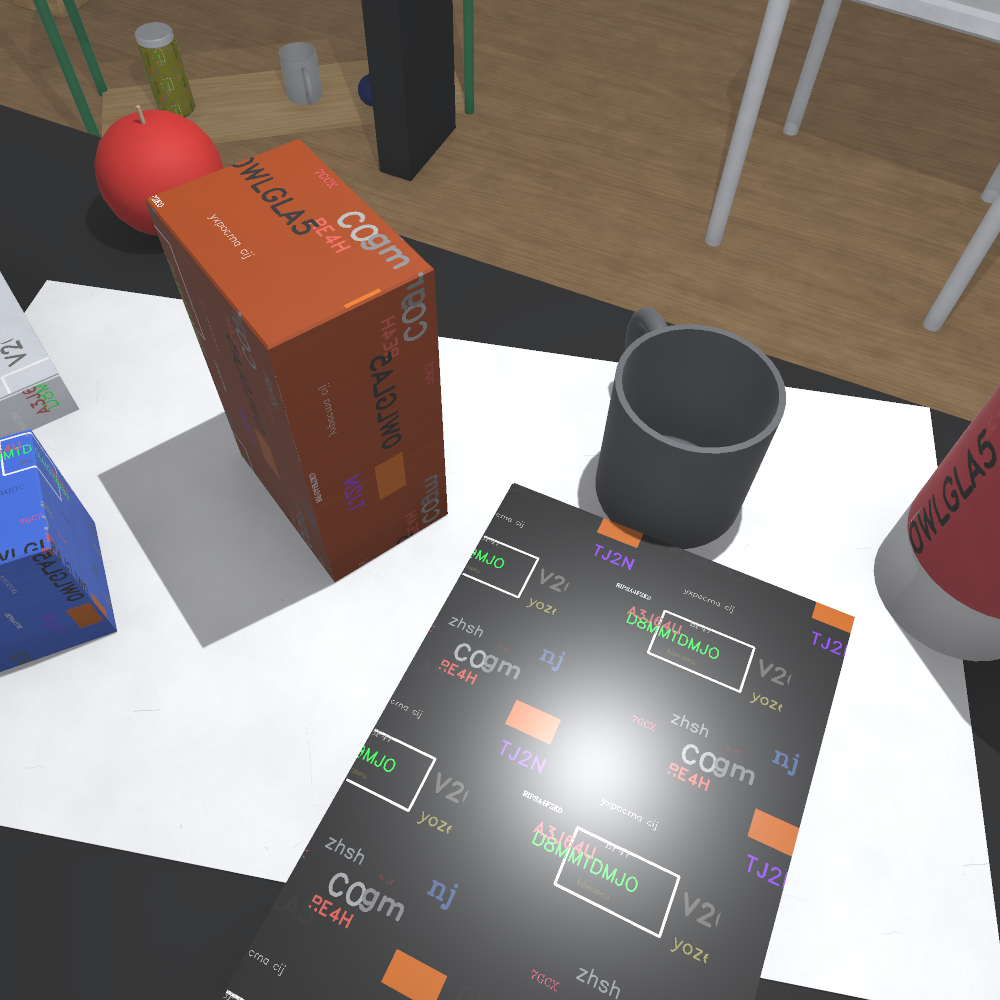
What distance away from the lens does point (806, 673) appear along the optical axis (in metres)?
0.37

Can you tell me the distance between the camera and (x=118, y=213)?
51.2 centimetres

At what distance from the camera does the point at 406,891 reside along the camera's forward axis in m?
0.32

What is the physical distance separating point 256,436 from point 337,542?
0.06 meters

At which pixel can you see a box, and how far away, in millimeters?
(315, 347), 291 millimeters

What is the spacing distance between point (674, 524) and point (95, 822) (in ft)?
0.91

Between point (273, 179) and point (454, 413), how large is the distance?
171mm

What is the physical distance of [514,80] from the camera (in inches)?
69.14

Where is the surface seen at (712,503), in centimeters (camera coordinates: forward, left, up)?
(39.0, -9.6, -0.2)

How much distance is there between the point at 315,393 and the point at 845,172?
1.59 meters

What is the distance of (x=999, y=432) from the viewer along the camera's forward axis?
0.32 metres

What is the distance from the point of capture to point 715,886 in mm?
320

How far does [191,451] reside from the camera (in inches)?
17.69

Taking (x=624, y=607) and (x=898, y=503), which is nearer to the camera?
(x=624, y=607)

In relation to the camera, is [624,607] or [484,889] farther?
[624,607]

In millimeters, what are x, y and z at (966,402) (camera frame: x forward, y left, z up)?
(1297, -700, 146)

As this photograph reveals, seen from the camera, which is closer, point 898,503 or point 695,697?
point 695,697

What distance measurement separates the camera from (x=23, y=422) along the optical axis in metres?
0.45
